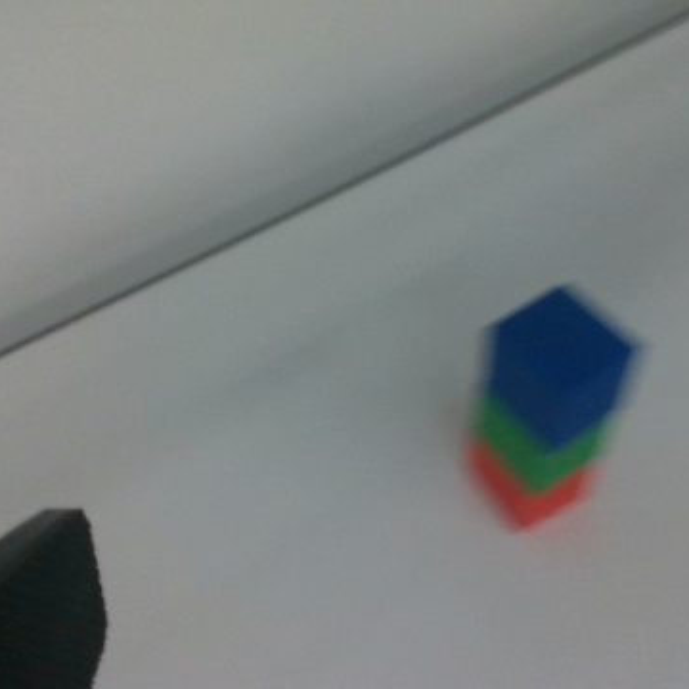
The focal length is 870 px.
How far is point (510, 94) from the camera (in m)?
0.865
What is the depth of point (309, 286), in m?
0.623
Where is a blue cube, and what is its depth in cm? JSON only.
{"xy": [559, 353], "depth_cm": 40.3}
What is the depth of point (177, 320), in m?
0.597
